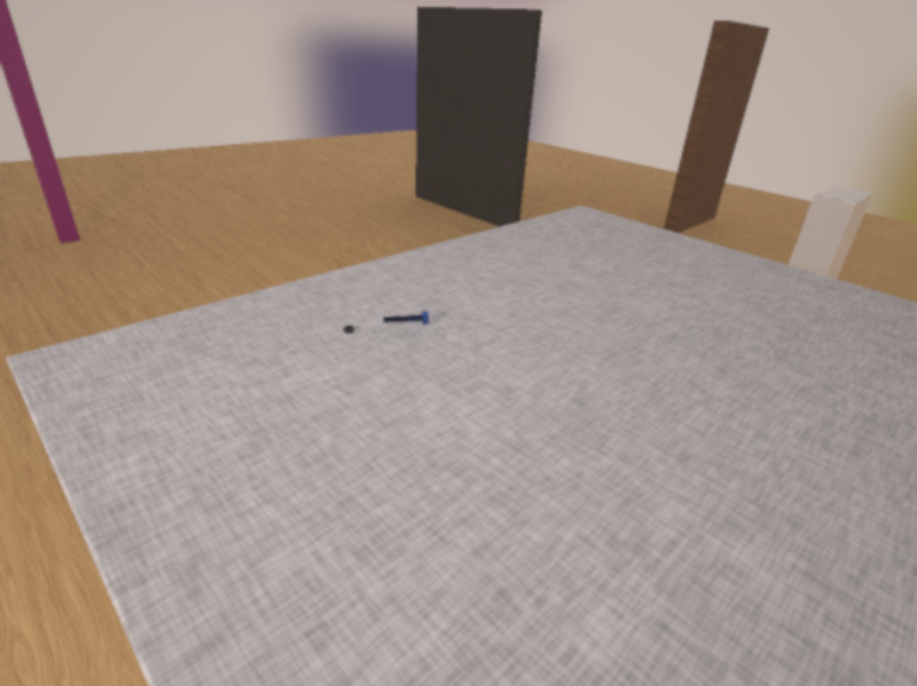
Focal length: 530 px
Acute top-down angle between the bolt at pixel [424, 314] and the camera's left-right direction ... 12 deg
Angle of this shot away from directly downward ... 60 deg
